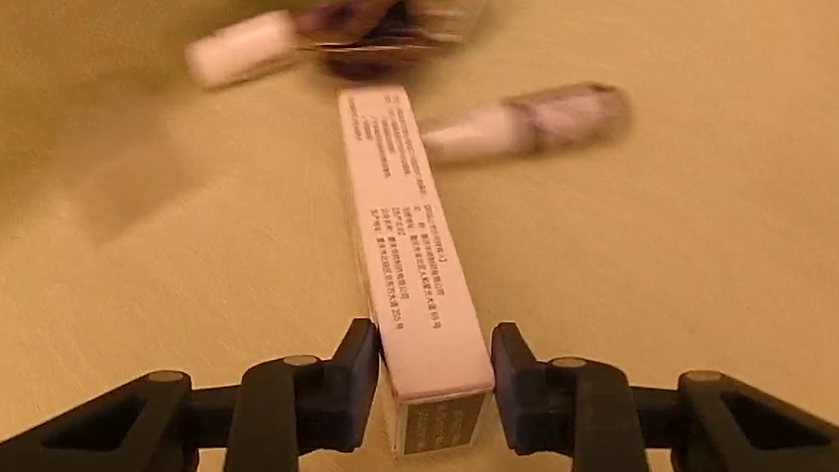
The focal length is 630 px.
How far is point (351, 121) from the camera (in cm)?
20.8
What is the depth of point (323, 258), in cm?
22.7
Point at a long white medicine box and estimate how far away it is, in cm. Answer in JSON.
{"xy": [409, 228], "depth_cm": 17.4}
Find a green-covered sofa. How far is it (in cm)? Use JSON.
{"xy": [744, 238], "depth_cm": 23.5}
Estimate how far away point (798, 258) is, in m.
0.23
